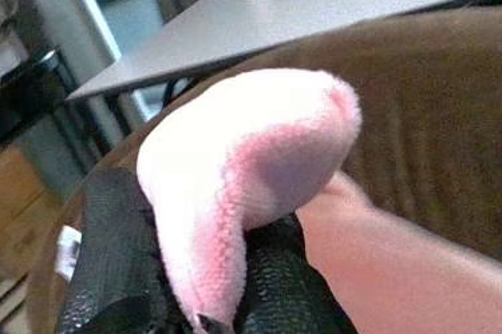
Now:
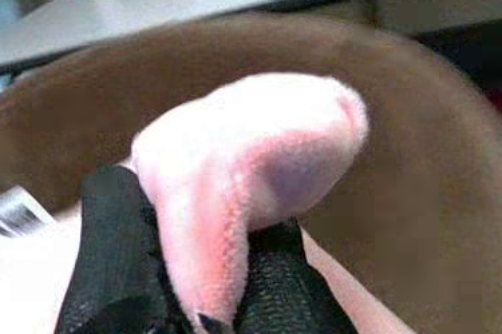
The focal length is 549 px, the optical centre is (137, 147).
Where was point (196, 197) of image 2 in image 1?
moved
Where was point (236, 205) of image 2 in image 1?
moved
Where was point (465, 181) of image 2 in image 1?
out of view
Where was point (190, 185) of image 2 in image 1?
moved
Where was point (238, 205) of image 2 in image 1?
moved
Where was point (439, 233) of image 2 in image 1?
out of view
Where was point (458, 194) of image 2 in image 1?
out of view
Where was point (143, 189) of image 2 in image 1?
on the gripper
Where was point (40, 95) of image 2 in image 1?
hidden
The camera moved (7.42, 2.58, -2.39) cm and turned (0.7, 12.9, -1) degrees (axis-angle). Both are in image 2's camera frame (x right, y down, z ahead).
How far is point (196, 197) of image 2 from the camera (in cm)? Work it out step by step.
Same point in image 1: it moved, so can't triangulate
Depth ≈ 6.3 cm
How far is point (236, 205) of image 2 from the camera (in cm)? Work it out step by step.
Same point in image 1: it moved, so can't triangulate
Depth ≈ 6.1 cm
